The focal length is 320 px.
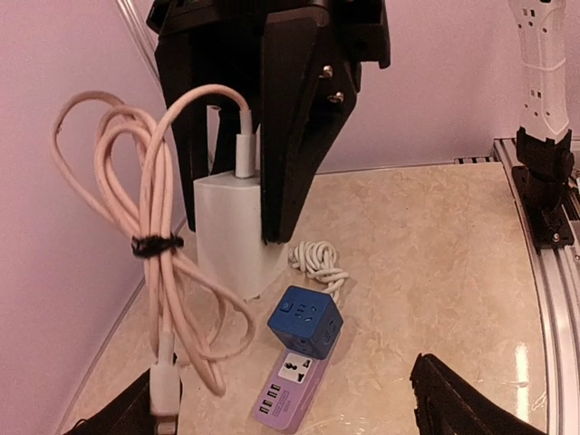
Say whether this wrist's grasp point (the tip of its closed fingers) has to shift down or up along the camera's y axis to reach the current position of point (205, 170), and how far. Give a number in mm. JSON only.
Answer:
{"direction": "up", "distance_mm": 70}

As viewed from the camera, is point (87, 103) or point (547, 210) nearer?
point (547, 210)

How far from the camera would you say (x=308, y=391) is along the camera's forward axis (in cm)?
33.5

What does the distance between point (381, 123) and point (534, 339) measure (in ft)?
1.728

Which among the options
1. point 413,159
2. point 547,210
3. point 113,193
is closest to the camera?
point 113,193

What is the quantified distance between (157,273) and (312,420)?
33.1cm

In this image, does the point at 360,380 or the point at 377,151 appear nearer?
the point at 360,380

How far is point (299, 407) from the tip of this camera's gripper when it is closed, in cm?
27.8

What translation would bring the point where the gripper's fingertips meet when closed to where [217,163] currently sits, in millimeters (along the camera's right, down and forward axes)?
(-34, -75, 45)

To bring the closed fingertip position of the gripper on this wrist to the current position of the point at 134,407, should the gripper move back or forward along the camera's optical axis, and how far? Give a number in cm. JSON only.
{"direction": "back", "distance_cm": 3.0}

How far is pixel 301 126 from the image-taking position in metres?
0.104

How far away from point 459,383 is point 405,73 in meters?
0.635

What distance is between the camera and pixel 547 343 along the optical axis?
0.904 feet

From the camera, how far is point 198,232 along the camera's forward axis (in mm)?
118

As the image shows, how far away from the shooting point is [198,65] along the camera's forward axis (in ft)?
0.370

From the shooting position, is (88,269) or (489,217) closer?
(489,217)

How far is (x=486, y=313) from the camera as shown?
1.127 feet

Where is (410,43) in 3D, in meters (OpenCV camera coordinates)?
(0.233, -0.337, 0.529)

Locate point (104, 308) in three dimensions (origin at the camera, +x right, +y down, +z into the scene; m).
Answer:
(-0.383, 0.187, 0.565)

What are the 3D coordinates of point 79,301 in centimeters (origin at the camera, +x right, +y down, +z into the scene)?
(-41.0, 16.2, 51.3)

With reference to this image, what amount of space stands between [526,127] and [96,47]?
2.675 ft

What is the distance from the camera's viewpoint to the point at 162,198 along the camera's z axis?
8.8 cm

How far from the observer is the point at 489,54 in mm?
487

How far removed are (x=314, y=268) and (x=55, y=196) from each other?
485 millimetres

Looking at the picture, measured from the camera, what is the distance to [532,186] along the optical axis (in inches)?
15.62

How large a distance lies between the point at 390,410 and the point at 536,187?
1.253 feet

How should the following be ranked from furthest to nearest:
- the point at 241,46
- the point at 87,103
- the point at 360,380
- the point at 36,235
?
the point at 87,103 > the point at 36,235 > the point at 360,380 > the point at 241,46
